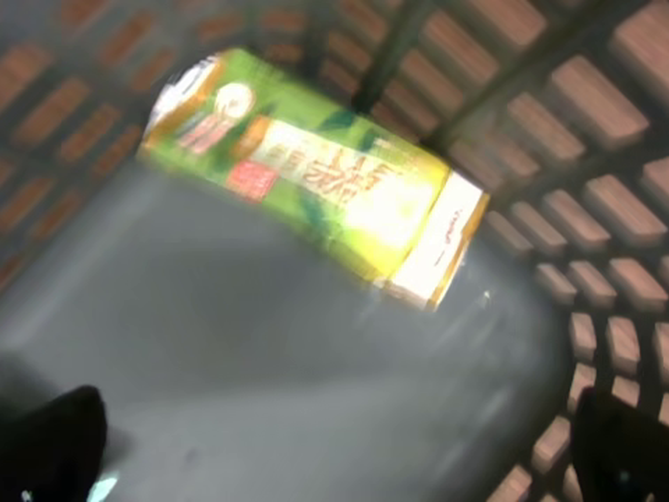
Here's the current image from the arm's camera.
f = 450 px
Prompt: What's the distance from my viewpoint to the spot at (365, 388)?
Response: 23.2 centimeters.

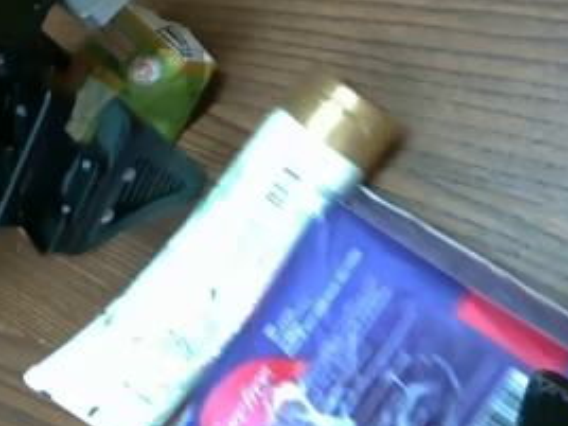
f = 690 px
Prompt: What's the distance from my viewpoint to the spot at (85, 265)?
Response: 38.6 centimeters.

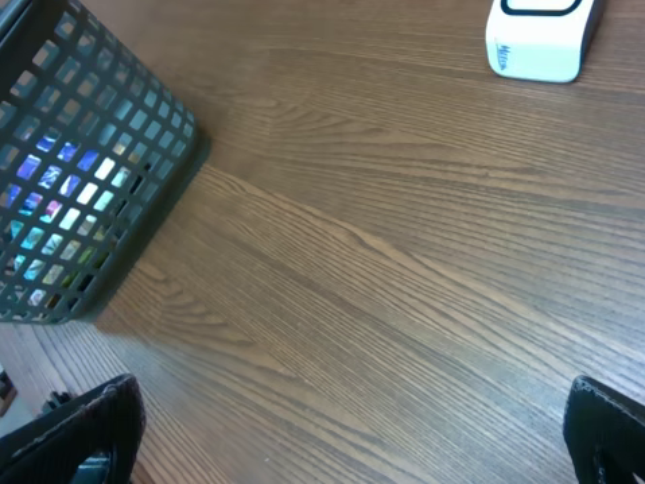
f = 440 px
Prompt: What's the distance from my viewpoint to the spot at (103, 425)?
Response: 8.4 centimeters.

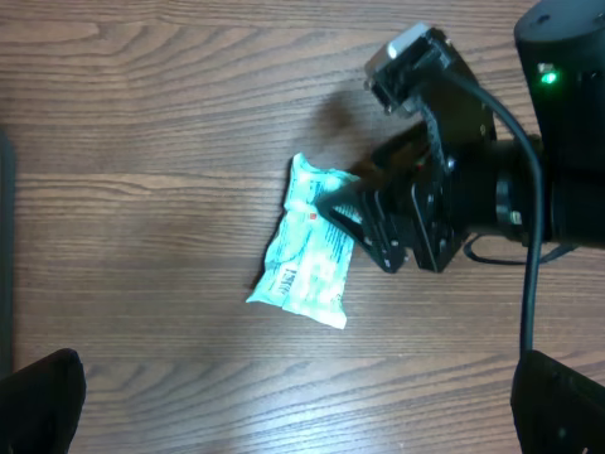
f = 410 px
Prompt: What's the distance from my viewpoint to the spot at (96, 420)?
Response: 34.6 centimeters.

